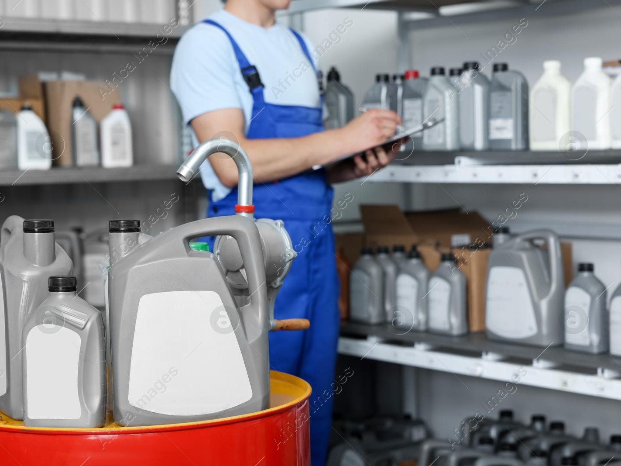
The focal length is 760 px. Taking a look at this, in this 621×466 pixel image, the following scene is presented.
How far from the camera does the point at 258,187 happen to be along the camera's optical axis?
1938 mm

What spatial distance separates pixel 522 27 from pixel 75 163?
5.23 ft

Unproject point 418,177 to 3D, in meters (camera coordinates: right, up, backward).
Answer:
(0.32, 0.16, -2.22)

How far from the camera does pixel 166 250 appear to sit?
104 cm

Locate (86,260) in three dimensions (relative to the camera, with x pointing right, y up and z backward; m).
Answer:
(-0.77, -0.10, -2.61)

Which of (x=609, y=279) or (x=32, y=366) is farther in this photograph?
(x=609, y=279)

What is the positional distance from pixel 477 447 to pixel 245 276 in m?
1.38

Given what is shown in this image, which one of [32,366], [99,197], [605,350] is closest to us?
[32,366]

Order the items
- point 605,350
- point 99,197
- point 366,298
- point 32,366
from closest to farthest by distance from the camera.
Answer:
point 32,366 < point 605,350 < point 366,298 < point 99,197

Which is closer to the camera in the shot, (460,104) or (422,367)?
(460,104)

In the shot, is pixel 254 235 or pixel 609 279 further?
pixel 609 279

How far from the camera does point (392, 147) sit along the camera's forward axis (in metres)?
1.98

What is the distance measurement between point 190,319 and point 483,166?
128cm

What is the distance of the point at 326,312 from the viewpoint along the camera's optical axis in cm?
201

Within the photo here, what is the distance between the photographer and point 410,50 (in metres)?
2.96

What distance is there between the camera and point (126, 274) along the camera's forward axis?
1.02 m

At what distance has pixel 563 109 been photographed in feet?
6.41

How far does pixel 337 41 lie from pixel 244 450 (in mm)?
2315

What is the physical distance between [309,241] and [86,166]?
1013 mm

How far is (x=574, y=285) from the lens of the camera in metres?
2.00

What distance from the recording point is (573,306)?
2.00 m

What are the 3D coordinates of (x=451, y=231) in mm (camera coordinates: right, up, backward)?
(470, 4, -2528)

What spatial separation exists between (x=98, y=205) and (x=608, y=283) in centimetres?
186
